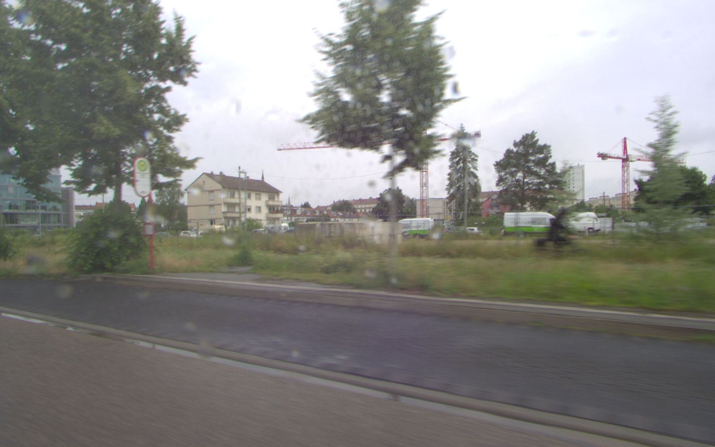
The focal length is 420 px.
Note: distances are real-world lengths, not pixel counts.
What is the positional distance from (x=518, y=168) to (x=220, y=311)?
238 feet

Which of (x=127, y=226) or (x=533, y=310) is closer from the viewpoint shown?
(x=533, y=310)

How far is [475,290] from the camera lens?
27.7 feet

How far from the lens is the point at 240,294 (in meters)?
9.17

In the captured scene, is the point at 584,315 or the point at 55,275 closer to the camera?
the point at 584,315

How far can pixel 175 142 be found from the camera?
48.1ft

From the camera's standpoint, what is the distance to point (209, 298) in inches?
354

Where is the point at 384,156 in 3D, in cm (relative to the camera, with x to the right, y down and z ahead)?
(61, -143, 936)

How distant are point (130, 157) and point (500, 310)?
12.9 meters

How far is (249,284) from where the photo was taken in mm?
10008

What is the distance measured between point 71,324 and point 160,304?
1702 mm

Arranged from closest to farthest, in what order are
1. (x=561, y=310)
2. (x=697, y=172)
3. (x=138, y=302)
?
(x=561, y=310) → (x=138, y=302) → (x=697, y=172)

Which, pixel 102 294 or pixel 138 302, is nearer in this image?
pixel 138 302

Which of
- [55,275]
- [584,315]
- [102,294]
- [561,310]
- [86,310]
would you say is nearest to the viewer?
[584,315]

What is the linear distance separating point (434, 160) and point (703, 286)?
18.6 feet

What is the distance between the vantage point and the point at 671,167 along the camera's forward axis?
52.3 ft

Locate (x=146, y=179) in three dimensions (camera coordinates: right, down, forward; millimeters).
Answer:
(-6544, -1303, 12932)

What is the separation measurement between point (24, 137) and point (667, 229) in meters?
27.2

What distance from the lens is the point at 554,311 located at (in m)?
6.45

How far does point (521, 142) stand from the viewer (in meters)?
73.7

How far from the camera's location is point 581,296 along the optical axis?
770 centimetres

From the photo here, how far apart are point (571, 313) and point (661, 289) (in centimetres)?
233

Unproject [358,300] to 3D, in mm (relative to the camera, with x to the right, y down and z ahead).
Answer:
(18, 1379, 7730)
